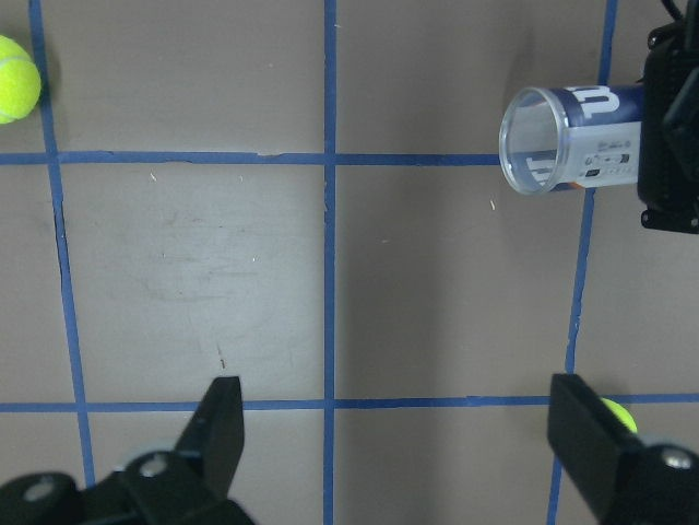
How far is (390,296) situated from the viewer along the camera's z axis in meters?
0.487

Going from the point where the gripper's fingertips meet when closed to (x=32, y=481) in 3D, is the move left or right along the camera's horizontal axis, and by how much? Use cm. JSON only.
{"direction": "left", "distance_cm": 7.1}

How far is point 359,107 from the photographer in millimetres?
446

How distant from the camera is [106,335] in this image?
481 millimetres

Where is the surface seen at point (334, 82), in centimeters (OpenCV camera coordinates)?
(-2.0, -15.3, 44.0)

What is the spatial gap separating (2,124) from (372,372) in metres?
0.396

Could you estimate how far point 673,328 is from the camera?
510 mm

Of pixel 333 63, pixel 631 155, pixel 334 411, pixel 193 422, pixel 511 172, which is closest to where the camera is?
pixel 193 422

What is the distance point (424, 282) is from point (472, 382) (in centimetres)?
11.6

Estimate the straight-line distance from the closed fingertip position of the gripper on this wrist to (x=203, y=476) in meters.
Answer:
0.068

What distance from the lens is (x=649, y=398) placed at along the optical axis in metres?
0.526

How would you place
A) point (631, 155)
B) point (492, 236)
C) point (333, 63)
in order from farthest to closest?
point (492, 236) > point (333, 63) > point (631, 155)

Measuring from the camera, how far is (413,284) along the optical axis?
0.485 meters

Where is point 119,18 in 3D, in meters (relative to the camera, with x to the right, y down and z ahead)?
(-0.197, -0.200, 0.420)

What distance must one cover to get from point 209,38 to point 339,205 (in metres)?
0.177

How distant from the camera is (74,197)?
451 mm

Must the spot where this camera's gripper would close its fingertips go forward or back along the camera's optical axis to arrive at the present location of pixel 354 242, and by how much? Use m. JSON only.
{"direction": "forward", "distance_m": 0.314}

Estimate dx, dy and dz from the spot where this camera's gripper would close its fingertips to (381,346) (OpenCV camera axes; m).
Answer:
(0.011, 0.045, 0.339)

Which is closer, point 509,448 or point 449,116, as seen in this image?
point 449,116

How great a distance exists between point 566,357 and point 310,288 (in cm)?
26.4

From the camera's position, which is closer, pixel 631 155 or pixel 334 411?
pixel 631 155

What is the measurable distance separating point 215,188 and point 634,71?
0.385 meters

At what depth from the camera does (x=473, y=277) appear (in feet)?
1.597

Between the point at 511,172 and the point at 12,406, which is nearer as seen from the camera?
the point at 511,172

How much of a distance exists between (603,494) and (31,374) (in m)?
0.529

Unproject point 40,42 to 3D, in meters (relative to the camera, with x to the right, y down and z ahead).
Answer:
(-0.263, -0.181, 0.421)

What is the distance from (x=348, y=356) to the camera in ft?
1.636
